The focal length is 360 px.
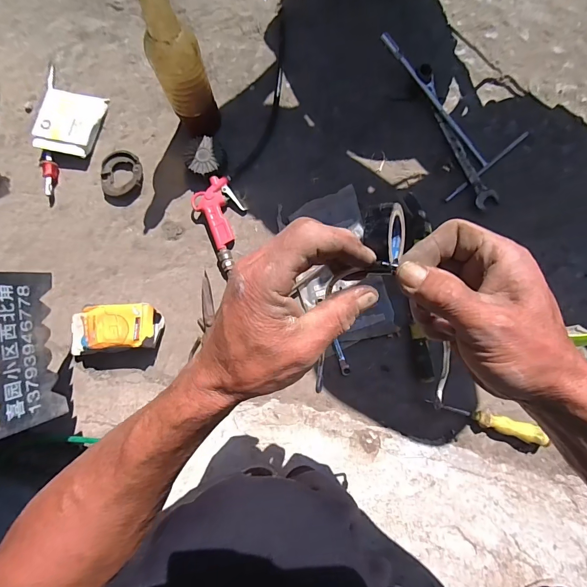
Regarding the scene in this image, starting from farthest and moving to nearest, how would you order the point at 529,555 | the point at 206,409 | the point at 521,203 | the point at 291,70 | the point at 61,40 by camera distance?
the point at 61,40, the point at 291,70, the point at 521,203, the point at 529,555, the point at 206,409

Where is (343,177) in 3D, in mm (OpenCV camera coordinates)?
(91, -211, 660)

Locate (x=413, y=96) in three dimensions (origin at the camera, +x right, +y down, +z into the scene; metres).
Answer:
(0.215, -0.354, 0.651)

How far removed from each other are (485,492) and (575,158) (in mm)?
583

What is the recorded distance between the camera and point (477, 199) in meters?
0.615

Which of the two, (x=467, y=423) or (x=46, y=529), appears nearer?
(x=46, y=529)

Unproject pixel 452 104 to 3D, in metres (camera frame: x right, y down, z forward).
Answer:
(0.290, -0.344, 0.659)

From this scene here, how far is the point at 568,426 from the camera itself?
211 mm

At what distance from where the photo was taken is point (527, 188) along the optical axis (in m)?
0.614

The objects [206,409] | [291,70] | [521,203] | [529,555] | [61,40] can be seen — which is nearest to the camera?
[206,409]

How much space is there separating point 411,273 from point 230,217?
1.612 ft

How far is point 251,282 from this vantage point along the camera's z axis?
21.1 centimetres

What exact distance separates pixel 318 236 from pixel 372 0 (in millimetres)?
718

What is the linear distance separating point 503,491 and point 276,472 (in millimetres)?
353

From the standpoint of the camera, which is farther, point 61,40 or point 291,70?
point 61,40

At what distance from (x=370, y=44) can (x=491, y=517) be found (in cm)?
82.0

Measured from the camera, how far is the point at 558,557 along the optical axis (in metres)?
0.513

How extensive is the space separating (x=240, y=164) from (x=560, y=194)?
55.8 cm

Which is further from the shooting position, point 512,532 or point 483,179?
point 483,179

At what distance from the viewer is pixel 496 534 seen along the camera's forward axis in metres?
0.519

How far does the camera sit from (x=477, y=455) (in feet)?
1.872

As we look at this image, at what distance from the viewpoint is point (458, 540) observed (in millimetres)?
513

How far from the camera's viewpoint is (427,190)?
25.05 inches
